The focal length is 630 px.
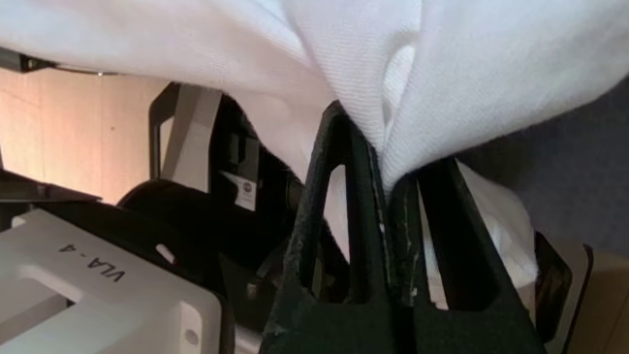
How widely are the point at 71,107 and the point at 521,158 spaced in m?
1.264

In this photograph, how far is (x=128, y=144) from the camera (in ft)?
4.267

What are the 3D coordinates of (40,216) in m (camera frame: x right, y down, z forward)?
(-0.213, 0.030, 0.490)

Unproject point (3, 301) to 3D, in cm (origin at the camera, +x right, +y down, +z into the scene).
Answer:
(-20.8, 8.2, 42.3)

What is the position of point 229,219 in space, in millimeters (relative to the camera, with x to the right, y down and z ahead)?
(-73, 36, 545)

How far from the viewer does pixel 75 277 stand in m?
0.425

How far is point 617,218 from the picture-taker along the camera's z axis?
25.8cm

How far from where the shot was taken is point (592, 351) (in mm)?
922

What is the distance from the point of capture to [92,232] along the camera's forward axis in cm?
47.9

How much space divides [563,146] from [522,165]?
0.024 metres

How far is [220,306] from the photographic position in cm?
42.6

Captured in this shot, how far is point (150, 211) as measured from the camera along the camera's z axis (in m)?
0.548

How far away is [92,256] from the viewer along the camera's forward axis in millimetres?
451

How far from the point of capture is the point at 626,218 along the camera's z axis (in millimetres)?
255
